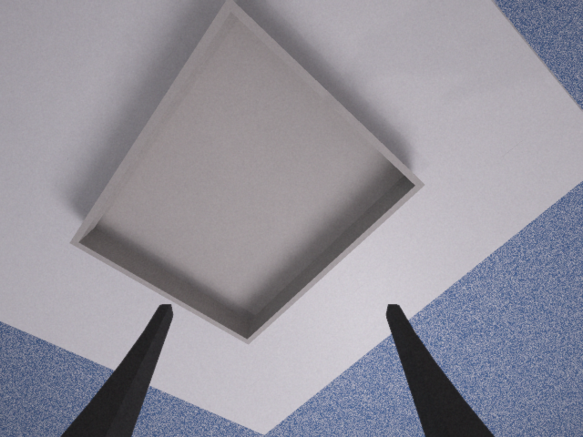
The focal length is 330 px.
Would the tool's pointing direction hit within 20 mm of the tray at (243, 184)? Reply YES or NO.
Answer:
NO
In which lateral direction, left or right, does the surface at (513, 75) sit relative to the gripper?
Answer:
right
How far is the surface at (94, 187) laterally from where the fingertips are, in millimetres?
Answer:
183 mm to the left
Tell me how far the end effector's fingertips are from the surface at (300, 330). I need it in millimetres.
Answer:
293 mm
